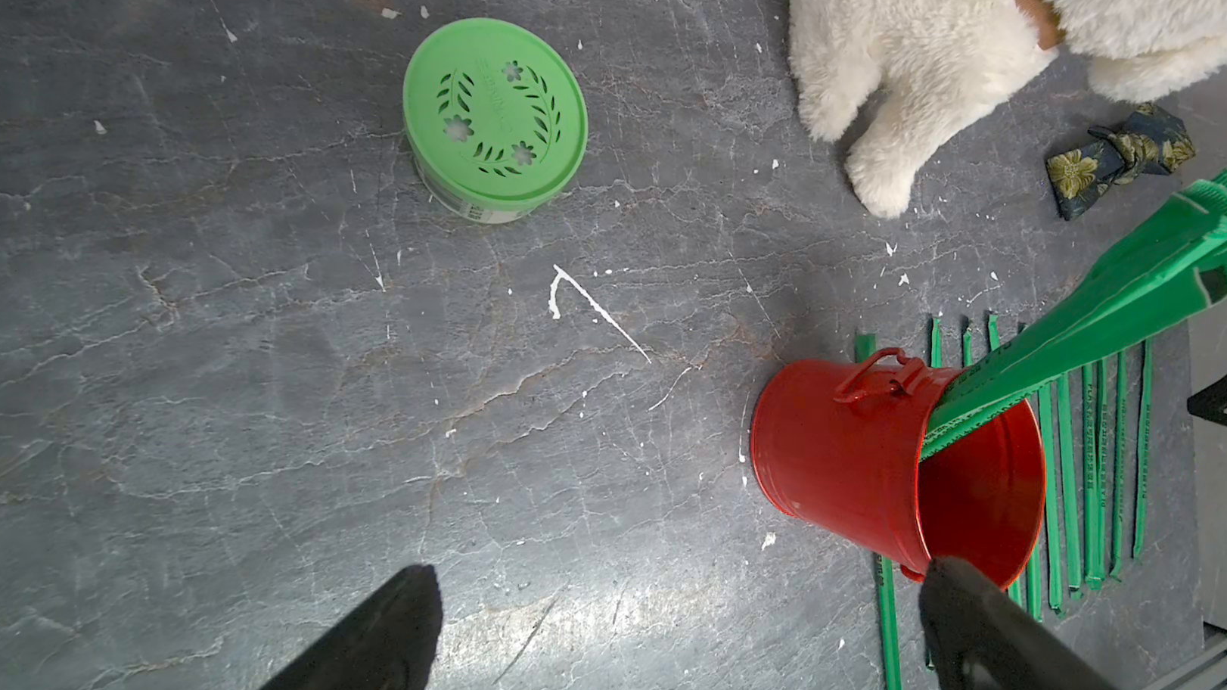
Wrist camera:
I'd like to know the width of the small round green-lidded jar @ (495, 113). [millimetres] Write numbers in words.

seventy millimetres

